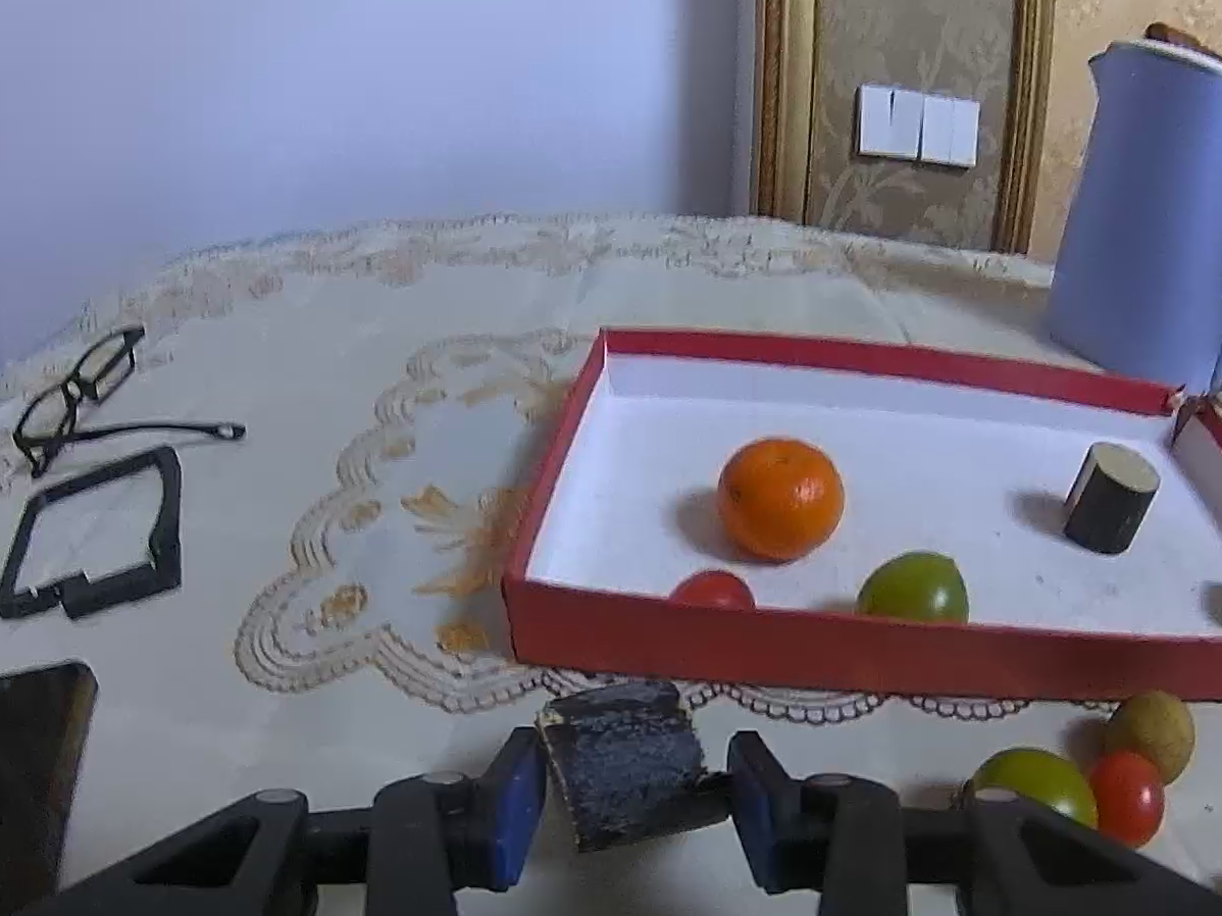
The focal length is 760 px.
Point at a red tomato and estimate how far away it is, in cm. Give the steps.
Location: (714, 593)
Endpoints: (677, 586), (749, 592)
Span in the image = √((749 − 677)² + (592 − 586)²) = 72 px
Actual span ≈ 2.1 cm
Depth = focal length × actual span ÷ span in the image = 760 × 2.1 ÷ 72 = 22.2 cm
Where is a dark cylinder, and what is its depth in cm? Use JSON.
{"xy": [1110, 500], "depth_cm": 25.7}
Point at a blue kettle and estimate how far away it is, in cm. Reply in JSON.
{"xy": [1174, 221], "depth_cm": 35.4}
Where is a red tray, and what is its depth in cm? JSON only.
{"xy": [924, 653], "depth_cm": 20.1}
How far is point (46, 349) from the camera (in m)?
0.482
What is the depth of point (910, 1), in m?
0.707
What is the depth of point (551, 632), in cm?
21.5
